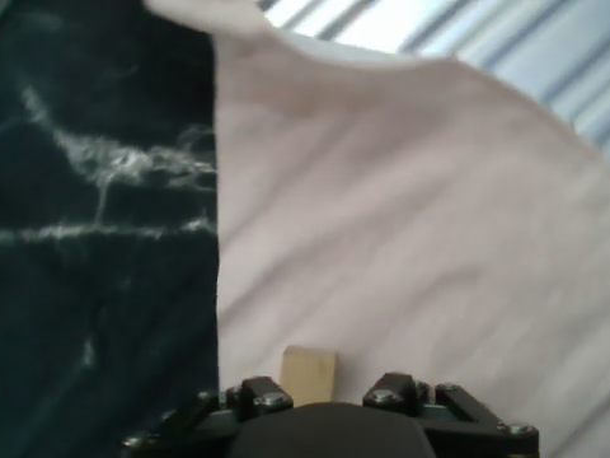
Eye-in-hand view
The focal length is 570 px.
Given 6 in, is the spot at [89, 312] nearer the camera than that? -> No
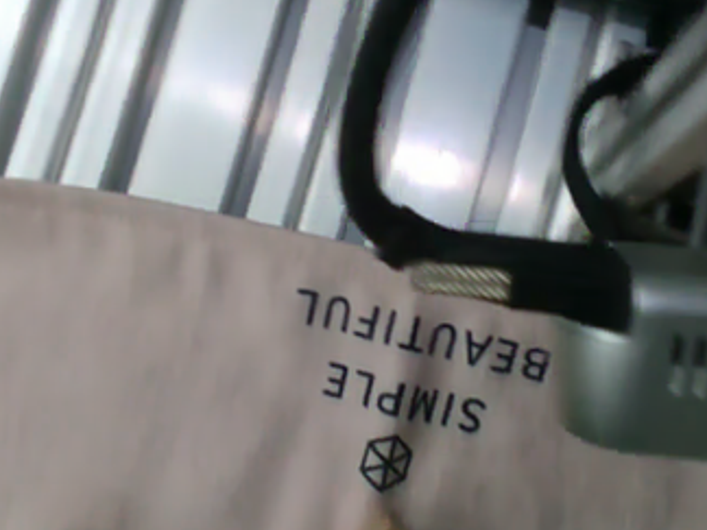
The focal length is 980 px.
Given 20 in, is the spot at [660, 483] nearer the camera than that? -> Yes
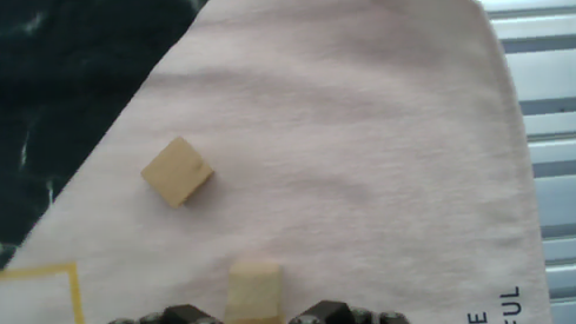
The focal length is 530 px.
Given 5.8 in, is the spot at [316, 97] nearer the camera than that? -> No
